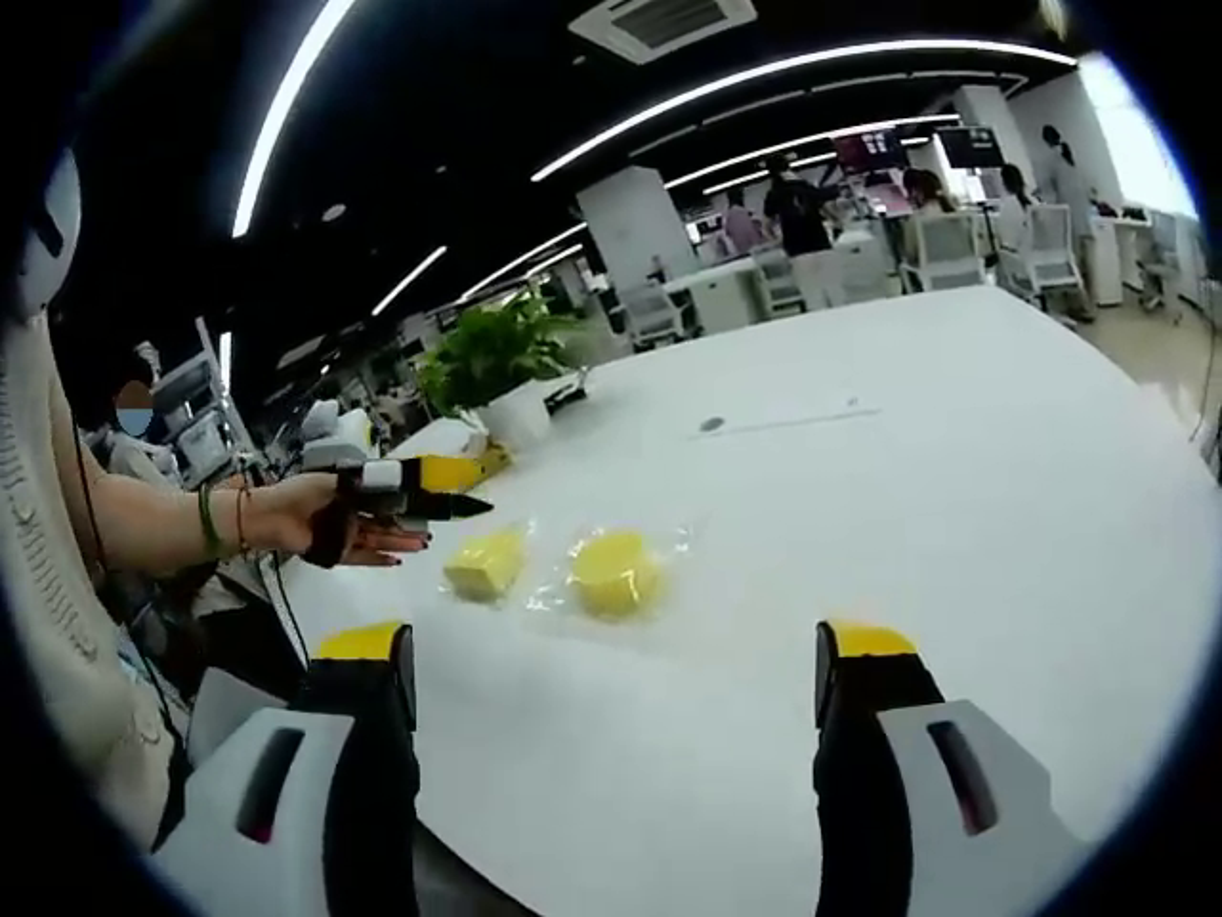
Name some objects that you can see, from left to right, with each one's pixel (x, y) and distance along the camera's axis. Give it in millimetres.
- yellow sponge block: [484, 570]; 418 mm
- green potted plant: [489, 365]; 755 mm
- yellow sponge block: [615, 574]; 330 mm
- white office chair: [652, 316]; 3425 mm
- white office chair: [774, 268]; 2659 mm

